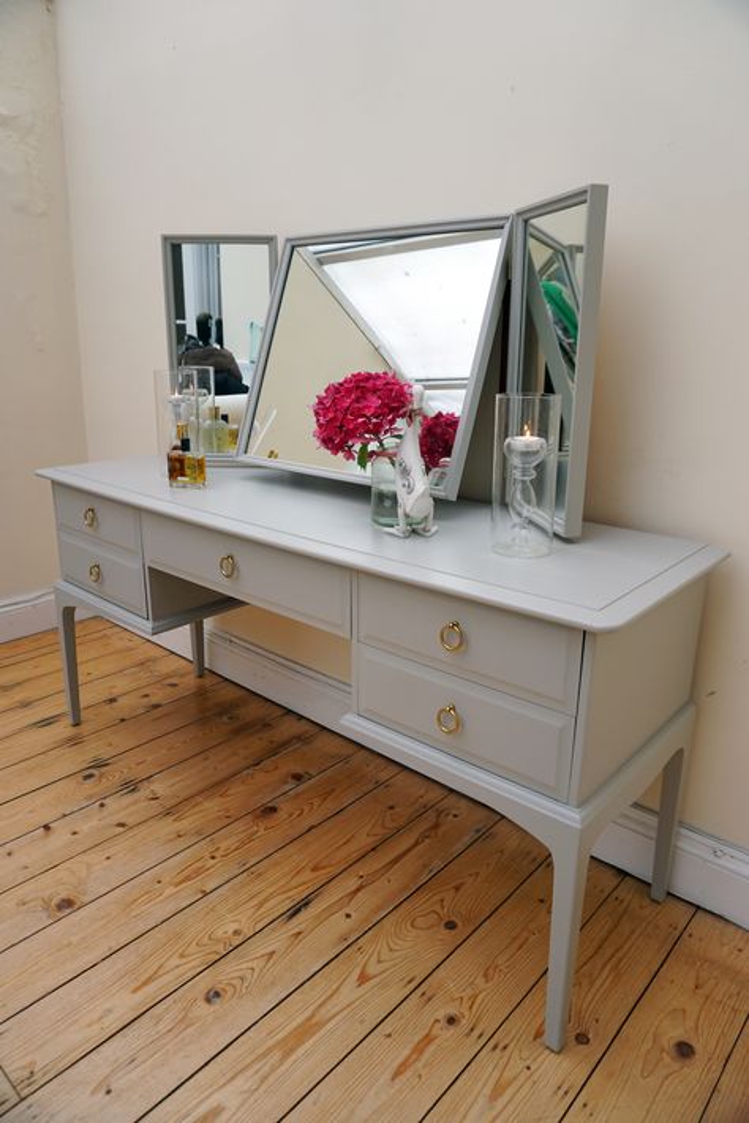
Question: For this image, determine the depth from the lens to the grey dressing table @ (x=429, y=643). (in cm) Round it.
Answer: Along the camera's viewing axis, the grey dressing table @ (x=429, y=643) is 202 centimeters out.

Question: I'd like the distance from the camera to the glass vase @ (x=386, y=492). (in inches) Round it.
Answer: Measured from the camera, the glass vase @ (x=386, y=492) is 89 inches away.

